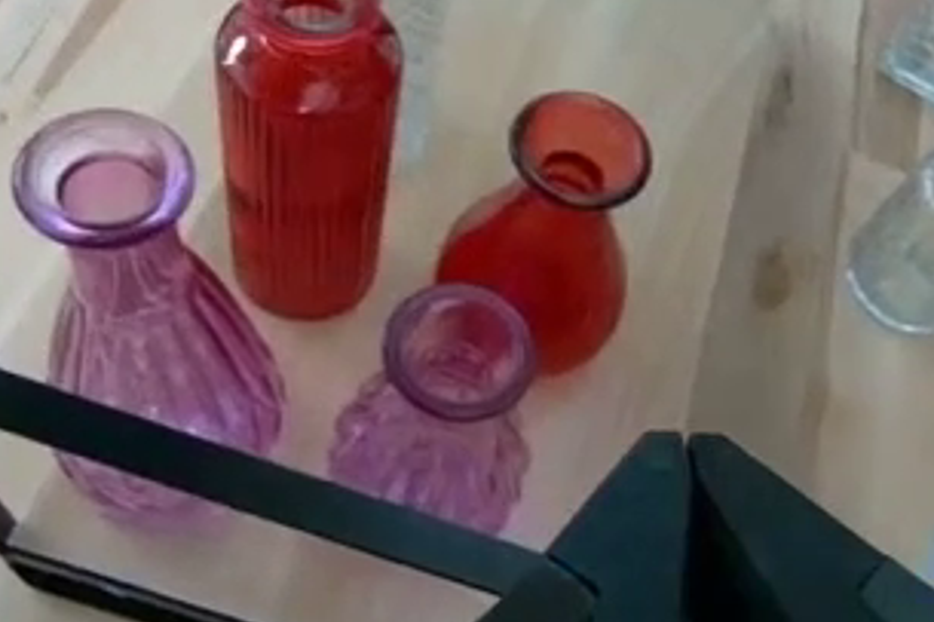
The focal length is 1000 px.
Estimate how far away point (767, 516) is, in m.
0.08
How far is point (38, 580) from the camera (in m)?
0.32
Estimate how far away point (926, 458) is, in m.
0.45
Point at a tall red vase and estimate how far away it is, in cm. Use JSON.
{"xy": [307, 47], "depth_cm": 25.4}
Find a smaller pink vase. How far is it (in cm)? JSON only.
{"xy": [430, 451], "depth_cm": 25.7}
